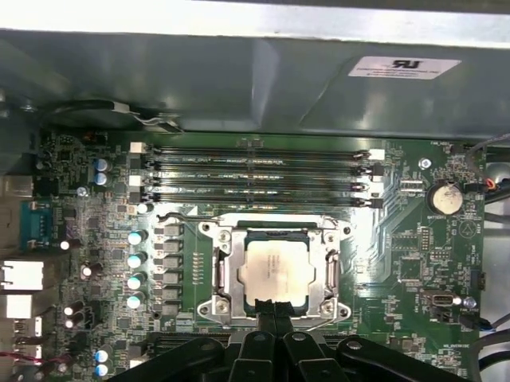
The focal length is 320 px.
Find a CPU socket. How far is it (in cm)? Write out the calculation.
Pixel: (280, 258)
Edges: (213, 270), (340, 271)
Span in pixels = sqrt((340 - 213)^2 + (271 - 270)^2) = 127 px
Real span: about 8.4 cm
Distance from the camera = focal length * real span / span in pixels = 320 * 8.4 / 127 = 21.2 cm
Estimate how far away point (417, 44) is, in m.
0.06
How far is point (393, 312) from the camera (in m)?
0.22
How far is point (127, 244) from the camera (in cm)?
21.1
